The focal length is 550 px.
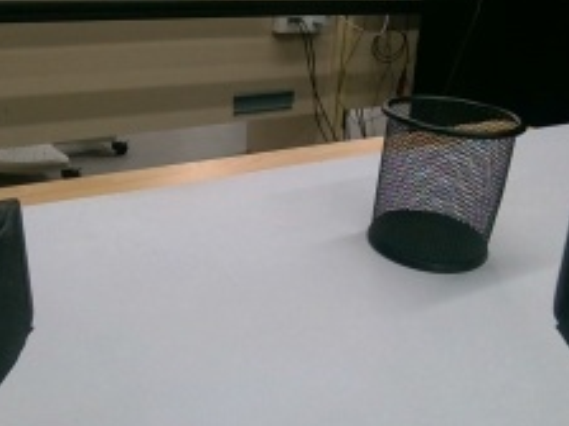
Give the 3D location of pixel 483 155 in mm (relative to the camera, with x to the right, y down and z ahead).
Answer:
(118, -35, 341)

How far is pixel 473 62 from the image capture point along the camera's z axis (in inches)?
60.83

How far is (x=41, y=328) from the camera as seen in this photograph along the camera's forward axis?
28.8 cm

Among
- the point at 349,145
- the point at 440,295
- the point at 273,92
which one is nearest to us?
the point at 440,295

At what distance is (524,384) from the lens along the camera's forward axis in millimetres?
285

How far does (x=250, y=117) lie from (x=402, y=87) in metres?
0.582

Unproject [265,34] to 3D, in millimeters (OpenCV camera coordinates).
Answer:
(-58, -526, 1593)

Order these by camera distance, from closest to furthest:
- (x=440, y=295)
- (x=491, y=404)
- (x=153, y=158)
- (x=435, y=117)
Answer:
(x=491, y=404) → (x=440, y=295) → (x=435, y=117) → (x=153, y=158)

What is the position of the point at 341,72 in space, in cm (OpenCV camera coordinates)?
(18.0, -45.6, 178.0)

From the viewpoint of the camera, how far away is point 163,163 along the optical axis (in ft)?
7.134

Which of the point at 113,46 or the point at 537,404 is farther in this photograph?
the point at 113,46

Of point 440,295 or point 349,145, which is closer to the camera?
point 440,295

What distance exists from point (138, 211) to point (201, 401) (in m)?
0.207

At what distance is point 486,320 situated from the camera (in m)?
0.331

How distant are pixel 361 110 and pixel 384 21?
0.974ft

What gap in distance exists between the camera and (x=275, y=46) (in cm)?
162.9

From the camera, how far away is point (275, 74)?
1672 millimetres

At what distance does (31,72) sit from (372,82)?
107.8cm

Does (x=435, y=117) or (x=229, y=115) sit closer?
(x=435, y=117)

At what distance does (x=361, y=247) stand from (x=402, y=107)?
0.337 ft

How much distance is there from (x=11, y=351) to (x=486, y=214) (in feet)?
1.095

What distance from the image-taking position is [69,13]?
101.7 cm

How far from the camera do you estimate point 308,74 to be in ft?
5.675
